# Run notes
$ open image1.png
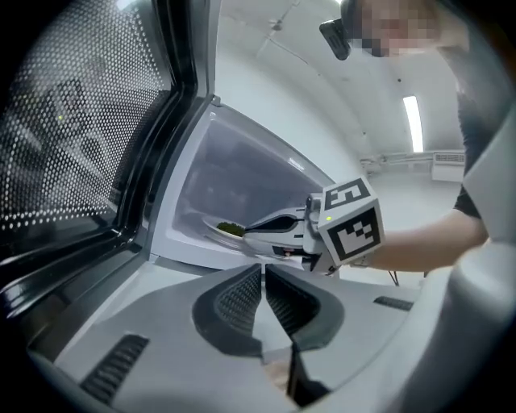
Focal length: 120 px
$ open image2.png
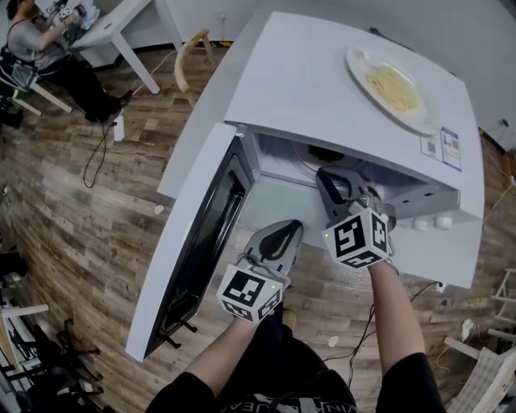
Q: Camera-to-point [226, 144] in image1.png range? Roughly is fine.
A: approx. 22cm
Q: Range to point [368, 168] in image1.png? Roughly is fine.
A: approx. 271cm
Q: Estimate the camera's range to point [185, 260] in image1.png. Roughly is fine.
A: approx. 15cm
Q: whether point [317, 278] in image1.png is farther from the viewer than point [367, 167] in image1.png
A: nope
